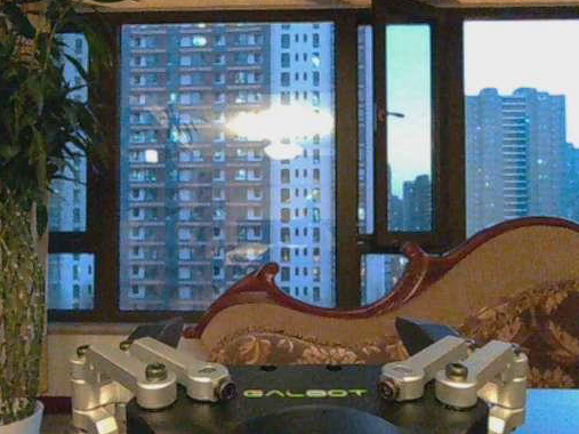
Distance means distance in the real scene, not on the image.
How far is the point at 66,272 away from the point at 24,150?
1.075m

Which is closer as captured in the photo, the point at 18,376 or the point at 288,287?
the point at 18,376

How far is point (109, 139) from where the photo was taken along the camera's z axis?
2.408 meters

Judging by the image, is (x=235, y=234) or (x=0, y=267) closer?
(x=0, y=267)

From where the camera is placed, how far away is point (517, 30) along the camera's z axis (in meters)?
2.540

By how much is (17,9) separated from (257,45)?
1.224 metres

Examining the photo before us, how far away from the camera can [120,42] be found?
246.5 cm

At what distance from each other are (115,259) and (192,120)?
88.1cm

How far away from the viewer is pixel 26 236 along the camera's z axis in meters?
1.595

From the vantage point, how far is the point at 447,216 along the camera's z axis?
97.67 inches

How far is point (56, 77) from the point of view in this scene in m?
1.632

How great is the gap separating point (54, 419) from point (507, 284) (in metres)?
2.323

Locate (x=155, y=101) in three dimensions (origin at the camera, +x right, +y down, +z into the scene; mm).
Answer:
(-744, -646, 2472)

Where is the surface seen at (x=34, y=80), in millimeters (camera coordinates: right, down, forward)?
(-848, -455, 1455)

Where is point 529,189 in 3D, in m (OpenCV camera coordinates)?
(1.312, -0.154, 2.522)

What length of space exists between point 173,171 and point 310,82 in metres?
0.908

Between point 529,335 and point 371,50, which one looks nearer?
point 529,335

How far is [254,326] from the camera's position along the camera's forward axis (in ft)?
5.390

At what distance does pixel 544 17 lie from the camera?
254.7cm

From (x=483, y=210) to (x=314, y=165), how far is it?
0.956 meters

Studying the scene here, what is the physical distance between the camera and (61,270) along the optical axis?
2.425 meters
